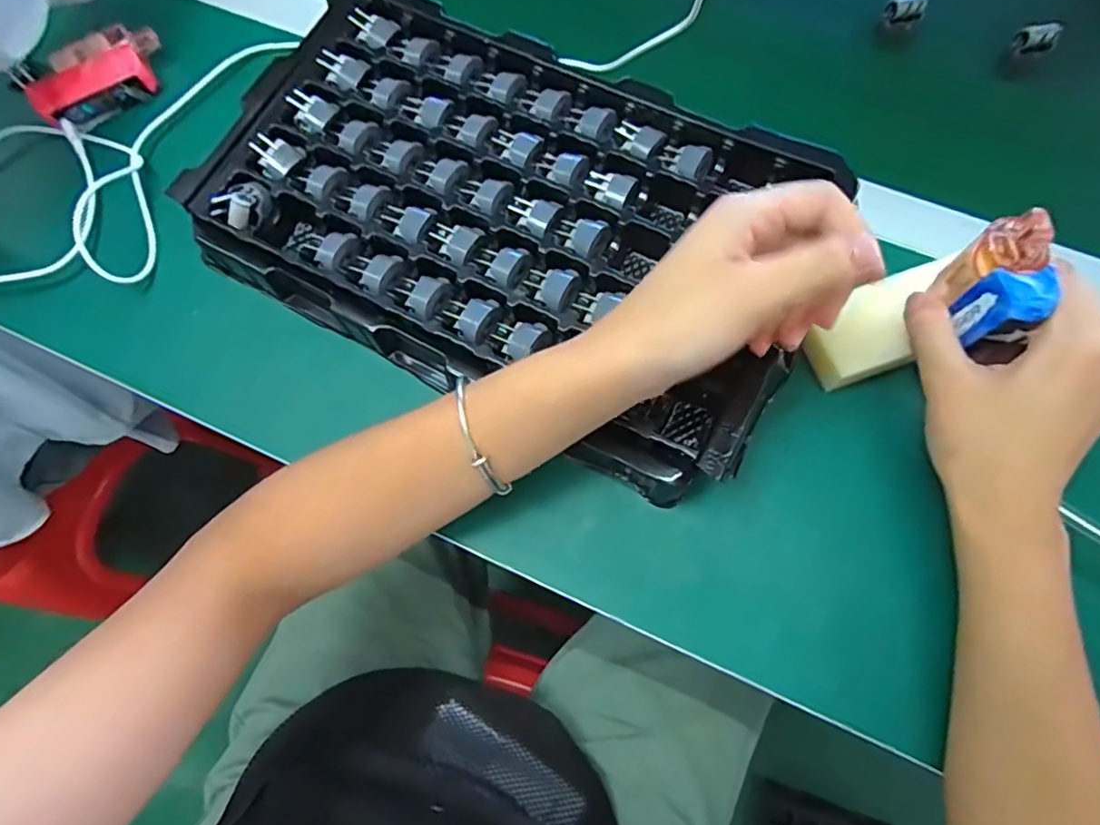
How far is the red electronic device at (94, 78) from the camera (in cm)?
44.3
